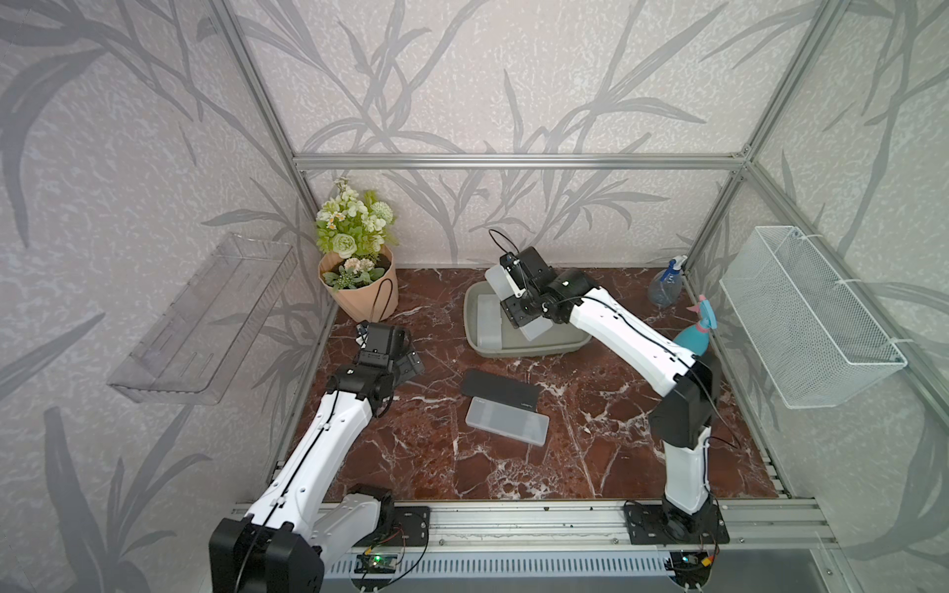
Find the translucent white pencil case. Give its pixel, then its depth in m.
(488, 320), 1.066 m
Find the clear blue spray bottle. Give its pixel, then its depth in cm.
(665, 290), 114.9 cm
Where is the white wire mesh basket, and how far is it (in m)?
(804, 340), 0.788 m
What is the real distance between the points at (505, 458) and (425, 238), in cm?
71.5
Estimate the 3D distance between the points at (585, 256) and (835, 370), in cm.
75.1
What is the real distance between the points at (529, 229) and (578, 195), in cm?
18.5
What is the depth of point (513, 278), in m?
0.661
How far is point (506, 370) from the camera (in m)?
0.988
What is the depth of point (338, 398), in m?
0.520
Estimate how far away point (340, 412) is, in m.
0.503
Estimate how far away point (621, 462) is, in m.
0.840
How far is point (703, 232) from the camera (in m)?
1.148
